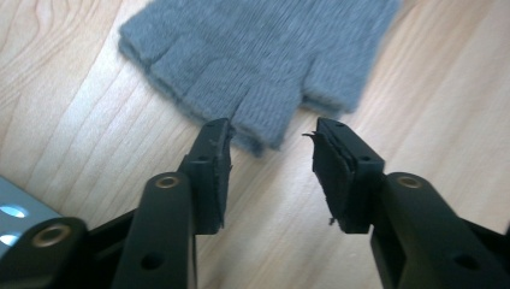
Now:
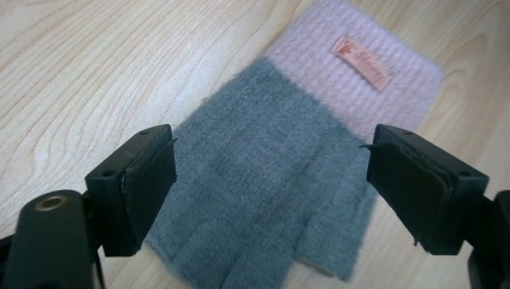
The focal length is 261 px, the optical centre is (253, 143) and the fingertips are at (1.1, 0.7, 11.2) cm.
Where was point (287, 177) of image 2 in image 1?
[294, 13]
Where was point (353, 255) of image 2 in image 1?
[357, 90]
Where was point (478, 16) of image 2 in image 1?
out of view
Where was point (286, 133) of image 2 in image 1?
out of view
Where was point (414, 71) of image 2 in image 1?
out of view
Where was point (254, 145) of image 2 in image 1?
out of view
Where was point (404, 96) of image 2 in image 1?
out of view
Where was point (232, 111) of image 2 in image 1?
out of view
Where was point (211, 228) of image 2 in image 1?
[221, 65]
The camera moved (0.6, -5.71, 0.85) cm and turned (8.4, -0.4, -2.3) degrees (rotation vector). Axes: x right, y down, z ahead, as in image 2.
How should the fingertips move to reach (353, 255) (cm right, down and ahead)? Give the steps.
Match in image 1: (357, 90)
Lens distortion: small
With the camera's turn undone = (357, 90) rotated by (-8.4, 0.4, 2.3) degrees = (359, 133)
Shift in y = 133 - 255 = -122 px
Pixels from centre = 133 - 143 = -10 px
Depth = (focal length * move down - pixels from centre * move ahead) / shift = (261 * (-5.71) - (-10) * 0.85) / (-122) = (-1490.31 - (-8.5)) / (-122) = -1481.81 / (-122) = 12.1 cm
Right of the camera = (x - centre x) * depth / focal length = (353 - 253) * 12.1 / 261 = 4.6 cm
Down from the camera = (y - centre y) * depth / focal length = (255 - 143) * 12.1 / 261 = 5.2 cm
Offset = (right, down, depth) - fingertips = (4.6, 5.2, 12.1) - (1.1, 0.7, 11.2) = (3.5, 4.5, 0.9) cm
Between the fingers? no
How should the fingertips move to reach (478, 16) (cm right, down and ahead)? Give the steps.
Match in image 1: out of view, so can't triangulate
Depth ≈ 18.8 cm
Right of the camera ≈ 16.3 cm
Down from the camera ≈ -9.3 cm
Offset = (right, down, depth) - fingertips = (16.3, -9.3, 18.8) - (1.1, 0.7, 11.2) = (15.2, -10.0, 7.6) cm
Between the fingers? no
